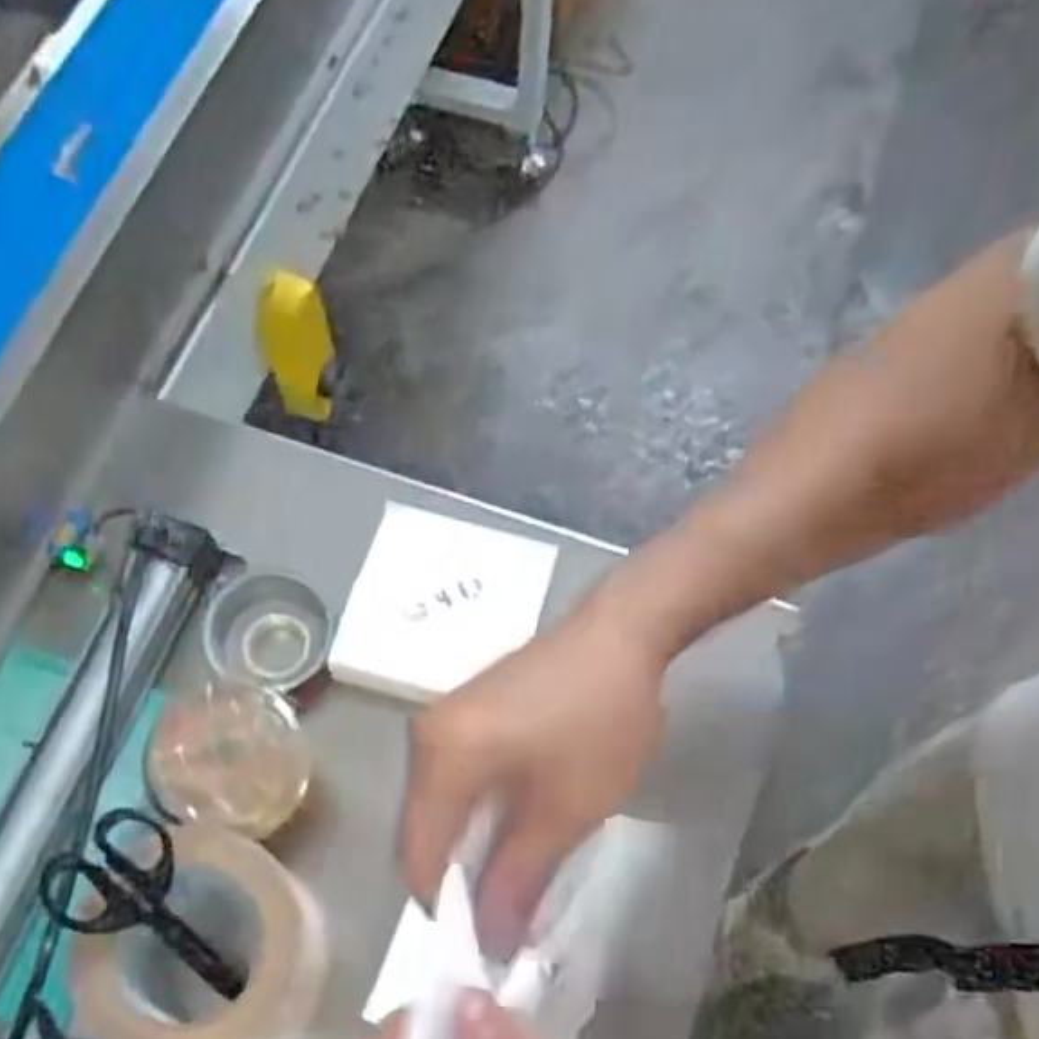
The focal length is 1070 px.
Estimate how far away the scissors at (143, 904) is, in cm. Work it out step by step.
Edges: (40, 884), (247, 973)
Physical span across the view ≈ 11.8 cm
Span in pixels = √((247 - 40)² + (973 - 884)²) = 225 px
Distance from the camera = focal length × physical span / span in pixels = 1070 × 11.8 / 225 = 56.1 cm
